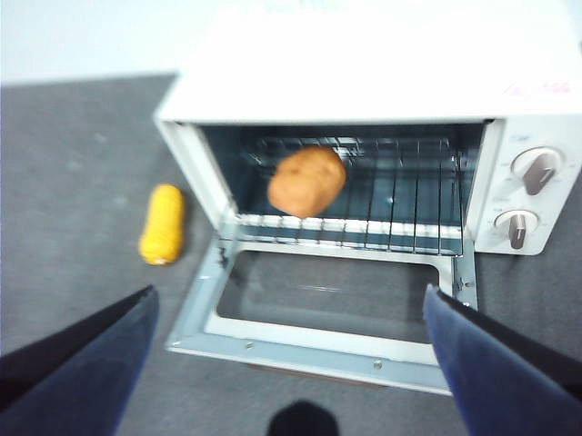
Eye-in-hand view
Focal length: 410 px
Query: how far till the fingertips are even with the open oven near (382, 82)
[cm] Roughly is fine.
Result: 25 centimetres
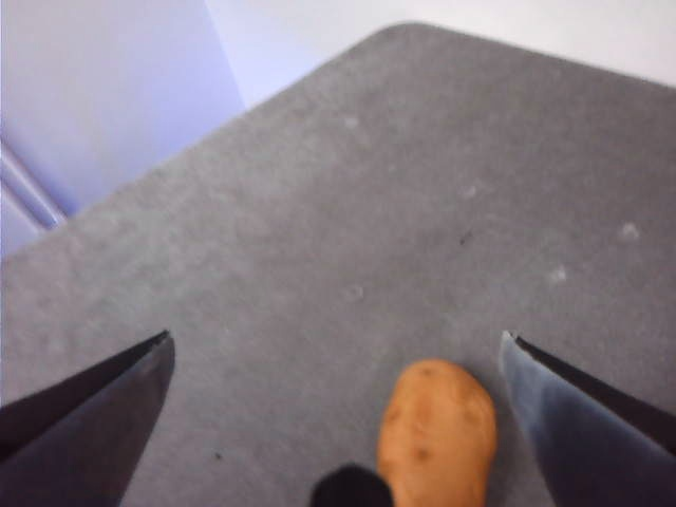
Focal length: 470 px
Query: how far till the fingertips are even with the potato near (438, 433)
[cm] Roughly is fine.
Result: 8 centimetres
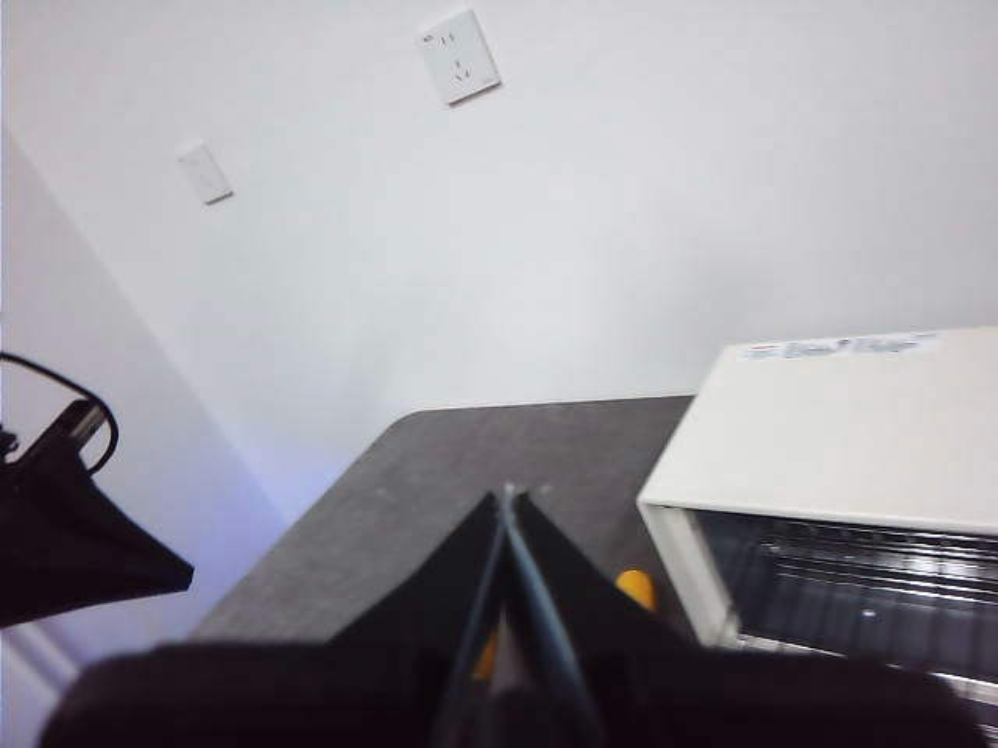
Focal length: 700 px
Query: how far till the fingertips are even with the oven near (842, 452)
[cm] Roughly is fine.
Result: 30 centimetres
